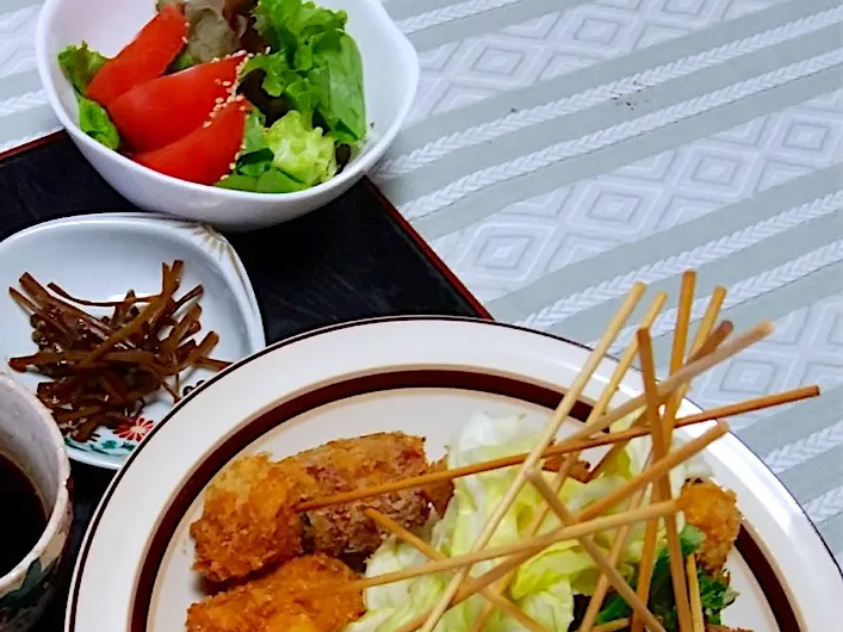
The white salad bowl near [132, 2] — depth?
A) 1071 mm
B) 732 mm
B

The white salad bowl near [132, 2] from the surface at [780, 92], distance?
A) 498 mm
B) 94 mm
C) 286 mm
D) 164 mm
C

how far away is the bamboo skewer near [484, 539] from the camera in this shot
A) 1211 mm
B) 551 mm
B

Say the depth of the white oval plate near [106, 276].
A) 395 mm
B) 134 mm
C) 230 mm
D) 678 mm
D

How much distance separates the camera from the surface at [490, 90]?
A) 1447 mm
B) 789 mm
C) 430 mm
B

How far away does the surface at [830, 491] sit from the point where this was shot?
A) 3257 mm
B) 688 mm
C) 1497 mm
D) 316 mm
B

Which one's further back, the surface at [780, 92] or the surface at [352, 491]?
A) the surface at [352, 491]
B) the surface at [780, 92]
B

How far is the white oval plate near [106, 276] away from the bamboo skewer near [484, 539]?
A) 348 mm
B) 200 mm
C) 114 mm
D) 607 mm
B

